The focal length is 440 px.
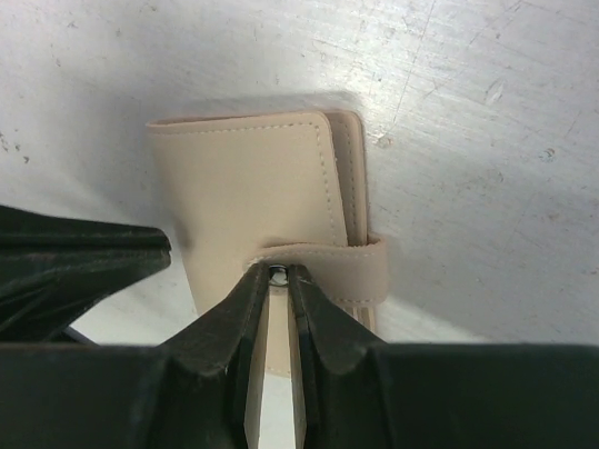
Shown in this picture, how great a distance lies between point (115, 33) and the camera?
15.8 centimetres

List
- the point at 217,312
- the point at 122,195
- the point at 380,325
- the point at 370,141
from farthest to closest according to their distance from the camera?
the point at 122,195 > the point at 380,325 > the point at 370,141 > the point at 217,312

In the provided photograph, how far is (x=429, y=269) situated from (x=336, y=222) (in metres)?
0.034

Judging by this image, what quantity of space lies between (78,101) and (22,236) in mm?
80

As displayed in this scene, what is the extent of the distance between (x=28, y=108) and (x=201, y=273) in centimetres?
11.5

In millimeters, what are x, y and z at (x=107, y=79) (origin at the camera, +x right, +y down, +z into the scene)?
(-76, -57, 169)

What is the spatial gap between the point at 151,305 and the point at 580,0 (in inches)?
8.20

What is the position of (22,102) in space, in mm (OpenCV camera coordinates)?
(-130, -57, 199)

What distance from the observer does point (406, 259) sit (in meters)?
0.146

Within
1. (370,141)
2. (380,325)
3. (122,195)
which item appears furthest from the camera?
(122,195)

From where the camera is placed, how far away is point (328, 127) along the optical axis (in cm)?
12.8

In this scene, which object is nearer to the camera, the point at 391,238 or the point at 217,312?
the point at 217,312

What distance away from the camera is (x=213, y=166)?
0.153m

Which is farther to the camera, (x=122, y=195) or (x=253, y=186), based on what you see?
(x=122, y=195)

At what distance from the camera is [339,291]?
0.494ft

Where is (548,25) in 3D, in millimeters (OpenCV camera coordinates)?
(58, -47, 102)

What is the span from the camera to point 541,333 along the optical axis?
0.137 m

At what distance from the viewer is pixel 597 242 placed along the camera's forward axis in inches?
4.65

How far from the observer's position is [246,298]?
107 millimetres

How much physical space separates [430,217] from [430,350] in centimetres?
10.7

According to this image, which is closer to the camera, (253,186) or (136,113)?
(253,186)

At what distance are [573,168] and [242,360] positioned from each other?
0.096m

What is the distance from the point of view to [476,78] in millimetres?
113
